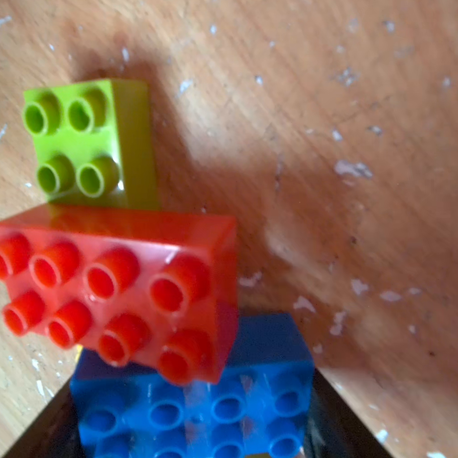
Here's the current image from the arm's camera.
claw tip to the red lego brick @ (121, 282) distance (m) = 0.049
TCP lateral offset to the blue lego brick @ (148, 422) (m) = 0.014 to the left
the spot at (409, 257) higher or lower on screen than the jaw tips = higher
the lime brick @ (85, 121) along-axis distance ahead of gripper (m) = 0.023
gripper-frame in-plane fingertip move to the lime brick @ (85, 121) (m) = 0.032 to the left, 0.072 up
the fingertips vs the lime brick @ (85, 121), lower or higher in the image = lower
